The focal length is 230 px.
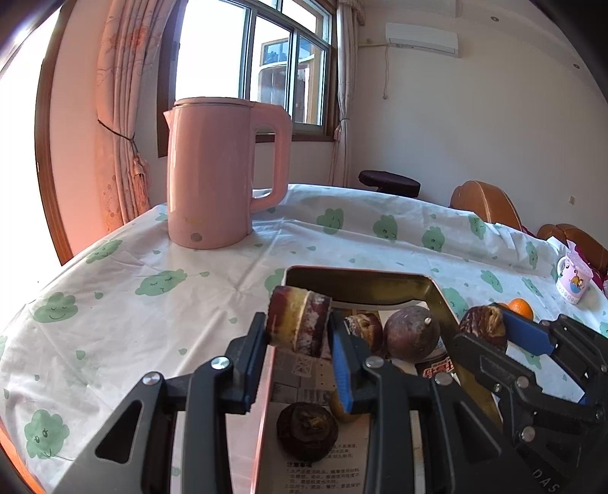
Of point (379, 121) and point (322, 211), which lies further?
point (379, 121)

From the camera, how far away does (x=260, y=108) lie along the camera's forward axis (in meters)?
0.27

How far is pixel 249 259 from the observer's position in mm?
301

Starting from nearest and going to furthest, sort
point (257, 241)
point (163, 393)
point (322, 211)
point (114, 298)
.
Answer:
1. point (163, 393)
2. point (114, 298)
3. point (257, 241)
4. point (322, 211)

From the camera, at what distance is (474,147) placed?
163.9 centimetres

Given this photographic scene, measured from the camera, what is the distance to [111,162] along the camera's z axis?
1.845 ft

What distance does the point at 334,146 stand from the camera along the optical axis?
213.1cm

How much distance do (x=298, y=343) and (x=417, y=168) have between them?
2552 millimetres

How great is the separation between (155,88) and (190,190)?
828 mm

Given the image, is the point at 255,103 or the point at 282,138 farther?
the point at 282,138

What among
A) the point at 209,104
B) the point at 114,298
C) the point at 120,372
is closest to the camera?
the point at 120,372

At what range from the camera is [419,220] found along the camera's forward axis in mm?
370

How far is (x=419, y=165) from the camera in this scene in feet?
6.73

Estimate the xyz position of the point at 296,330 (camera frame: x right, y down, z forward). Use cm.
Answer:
(-0.1, 3.1, 10.1)

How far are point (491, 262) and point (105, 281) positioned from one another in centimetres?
62.1

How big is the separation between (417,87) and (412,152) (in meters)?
0.76

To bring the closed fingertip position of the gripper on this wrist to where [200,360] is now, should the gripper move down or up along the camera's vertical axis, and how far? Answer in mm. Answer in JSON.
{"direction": "down", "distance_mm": 47}

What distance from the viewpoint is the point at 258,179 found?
1424 mm

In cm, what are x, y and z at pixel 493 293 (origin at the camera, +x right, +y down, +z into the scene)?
(29.5, 5.1, 25.5)

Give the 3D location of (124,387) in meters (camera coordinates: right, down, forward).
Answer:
(-0.138, 0.101, 0.125)

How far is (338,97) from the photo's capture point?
1.83 meters

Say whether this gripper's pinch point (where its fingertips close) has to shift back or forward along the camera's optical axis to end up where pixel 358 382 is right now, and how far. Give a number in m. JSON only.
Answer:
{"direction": "back", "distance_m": 0.060}

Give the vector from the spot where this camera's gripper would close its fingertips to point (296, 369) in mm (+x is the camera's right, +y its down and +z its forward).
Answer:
(0, 51, 37)

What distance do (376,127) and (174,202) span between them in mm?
2462

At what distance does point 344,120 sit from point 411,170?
0.87 m

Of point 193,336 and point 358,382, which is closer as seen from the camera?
point 358,382

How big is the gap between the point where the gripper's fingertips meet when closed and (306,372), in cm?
6.3
